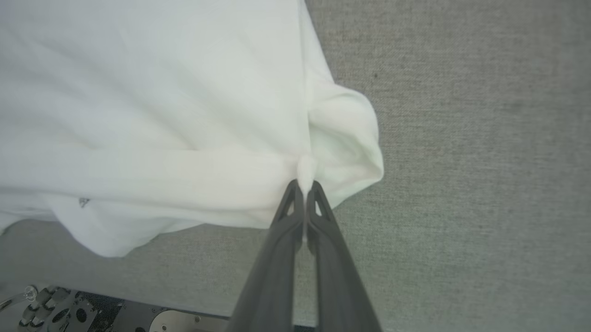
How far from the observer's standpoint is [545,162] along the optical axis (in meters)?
0.102

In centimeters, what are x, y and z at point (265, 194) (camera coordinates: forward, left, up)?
(10.8, 1.4, -1.4)

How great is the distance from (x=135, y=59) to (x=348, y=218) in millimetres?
132

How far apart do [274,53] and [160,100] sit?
2.36 inches

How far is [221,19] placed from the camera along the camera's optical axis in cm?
10.6

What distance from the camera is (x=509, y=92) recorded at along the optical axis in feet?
0.335

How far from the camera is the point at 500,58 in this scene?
102mm

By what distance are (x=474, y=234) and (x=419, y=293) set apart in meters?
0.041

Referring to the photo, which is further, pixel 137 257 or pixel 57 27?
pixel 137 257

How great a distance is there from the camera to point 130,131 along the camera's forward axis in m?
0.116

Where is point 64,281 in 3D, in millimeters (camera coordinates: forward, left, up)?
(154, 166, -84)

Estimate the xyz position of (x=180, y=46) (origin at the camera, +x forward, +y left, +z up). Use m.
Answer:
(0.106, 0.055, 0.057)

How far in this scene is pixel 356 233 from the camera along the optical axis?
0.379 ft

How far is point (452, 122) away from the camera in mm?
106

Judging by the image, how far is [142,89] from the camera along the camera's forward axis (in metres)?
0.110

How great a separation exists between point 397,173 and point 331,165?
0.033m

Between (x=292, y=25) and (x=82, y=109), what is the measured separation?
117 mm

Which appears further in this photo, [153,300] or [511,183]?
[153,300]

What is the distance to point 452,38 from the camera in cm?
10.4

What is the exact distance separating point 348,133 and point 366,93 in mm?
26

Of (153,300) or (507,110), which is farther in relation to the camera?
(153,300)
